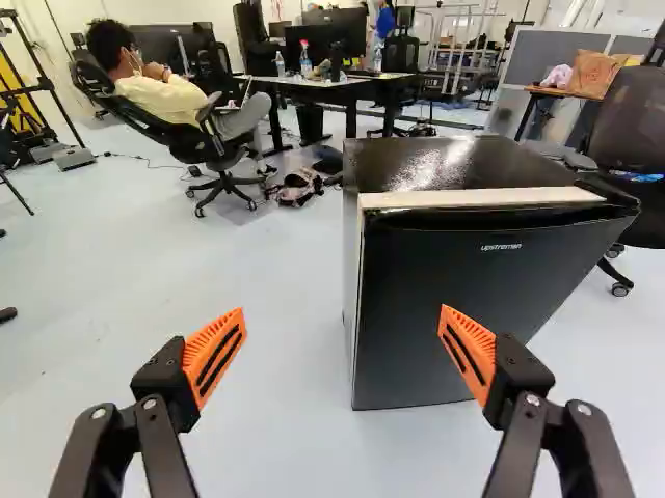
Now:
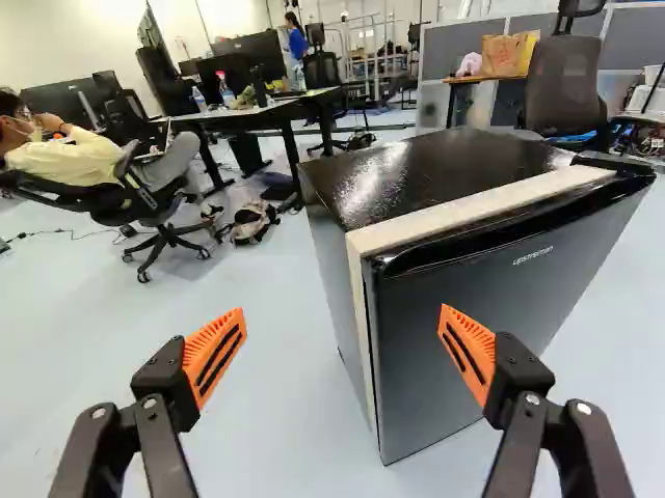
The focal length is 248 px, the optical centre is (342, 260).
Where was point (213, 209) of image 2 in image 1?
[268, 168]
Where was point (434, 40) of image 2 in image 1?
[526, 45]
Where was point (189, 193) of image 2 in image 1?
[252, 149]
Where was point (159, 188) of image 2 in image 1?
[229, 138]
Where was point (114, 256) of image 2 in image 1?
[179, 190]
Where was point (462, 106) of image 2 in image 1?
[539, 119]
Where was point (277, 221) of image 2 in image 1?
[321, 192]
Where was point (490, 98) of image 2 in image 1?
[573, 116]
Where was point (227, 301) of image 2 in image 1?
[260, 252]
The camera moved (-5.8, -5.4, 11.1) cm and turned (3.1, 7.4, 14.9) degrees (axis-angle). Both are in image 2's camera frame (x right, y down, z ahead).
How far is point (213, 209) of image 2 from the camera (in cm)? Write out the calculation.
Match in image 1: (268, 168)
Lens distortion: small
Without the rotation = (268, 168) rotated by (-3.1, -7.4, -14.9) degrees = (213, 205)
Disparity in y = 205 - 209 = -4 px, too small to triangulate
Estimated depth ≈ 219.3 cm
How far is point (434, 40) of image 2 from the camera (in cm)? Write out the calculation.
Match in image 1: (526, 45)
Lens distortion: too large to triangulate
Estimated depth ≈ 260.2 cm
